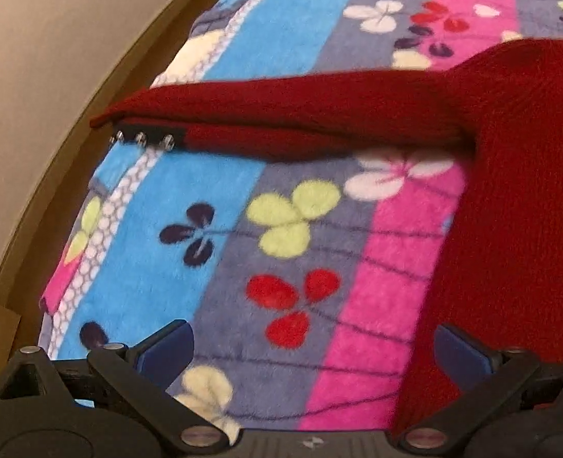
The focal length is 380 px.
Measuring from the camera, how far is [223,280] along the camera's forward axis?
271mm

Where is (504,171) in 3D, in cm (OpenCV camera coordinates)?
(15.6, -4.2, 23.6)

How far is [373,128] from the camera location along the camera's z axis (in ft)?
0.891

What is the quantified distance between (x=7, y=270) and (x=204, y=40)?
0.976 metres

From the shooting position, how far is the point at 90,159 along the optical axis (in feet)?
3.653

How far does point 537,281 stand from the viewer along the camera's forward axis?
20.6 centimetres

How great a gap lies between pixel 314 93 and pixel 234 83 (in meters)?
0.077

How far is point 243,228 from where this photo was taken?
0.287 metres

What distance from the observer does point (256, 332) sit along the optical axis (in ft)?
0.818

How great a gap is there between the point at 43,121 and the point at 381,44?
106.1 cm

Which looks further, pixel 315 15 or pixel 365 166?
pixel 315 15

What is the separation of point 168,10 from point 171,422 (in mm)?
1620

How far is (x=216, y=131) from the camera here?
31.7 cm

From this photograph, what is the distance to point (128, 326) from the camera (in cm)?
27.2

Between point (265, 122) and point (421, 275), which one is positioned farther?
point (265, 122)

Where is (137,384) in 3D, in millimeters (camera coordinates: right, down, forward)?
(-33, 35, 78)

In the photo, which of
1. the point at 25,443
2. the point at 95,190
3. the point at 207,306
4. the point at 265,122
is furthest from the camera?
the point at 95,190

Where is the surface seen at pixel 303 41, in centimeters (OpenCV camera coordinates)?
(2.0, -20.2, 37.8)

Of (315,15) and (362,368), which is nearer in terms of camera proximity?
(362,368)

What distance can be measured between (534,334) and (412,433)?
191mm

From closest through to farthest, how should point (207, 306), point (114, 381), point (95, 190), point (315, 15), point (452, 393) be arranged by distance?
1. point (114, 381)
2. point (452, 393)
3. point (207, 306)
4. point (95, 190)
5. point (315, 15)

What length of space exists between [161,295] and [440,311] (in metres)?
0.197

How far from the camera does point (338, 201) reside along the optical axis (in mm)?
281
